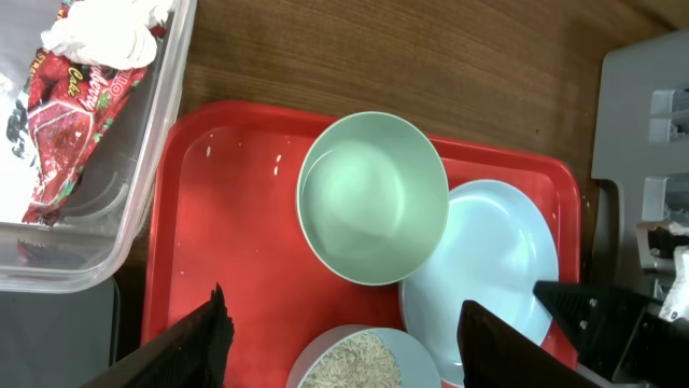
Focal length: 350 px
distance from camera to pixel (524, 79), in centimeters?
37.4 centimeters.

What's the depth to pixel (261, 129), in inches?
10.1 inches.

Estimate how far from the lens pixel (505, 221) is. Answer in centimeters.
34.8 centimeters.

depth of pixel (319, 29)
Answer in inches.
11.2 inches.

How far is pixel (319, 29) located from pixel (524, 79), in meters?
0.234 meters.

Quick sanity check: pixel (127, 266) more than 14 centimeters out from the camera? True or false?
True.

